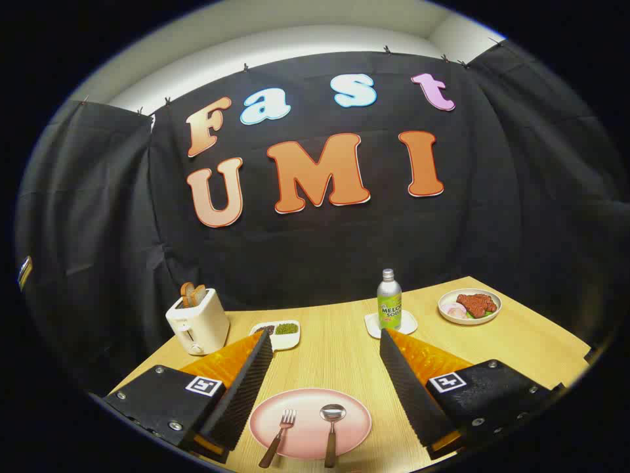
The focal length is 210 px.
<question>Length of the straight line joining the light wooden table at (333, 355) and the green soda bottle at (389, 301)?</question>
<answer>As the crow flies, the light wooden table at (333, 355) to the green soda bottle at (389, 301) is 202 mm.</answer>
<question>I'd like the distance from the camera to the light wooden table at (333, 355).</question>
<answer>Seen from the camera, the light wooden table at (333, 355) lies at a depth of 437 mm.</answer>
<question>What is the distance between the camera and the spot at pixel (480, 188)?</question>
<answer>The camera sees the spot at pixel (480, 188) at a depth of 683 mm.</answer>
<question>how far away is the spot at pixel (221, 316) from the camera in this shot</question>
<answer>The depth of the spot at pixel (221, 316) is 593 mm.</answer>
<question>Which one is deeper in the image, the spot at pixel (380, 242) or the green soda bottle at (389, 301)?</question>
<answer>Of the green soda bottle at (389, 301) and the spot at pixel (380, 242), the one farther from the camera is the spot at pixel (380, 242).</answer>
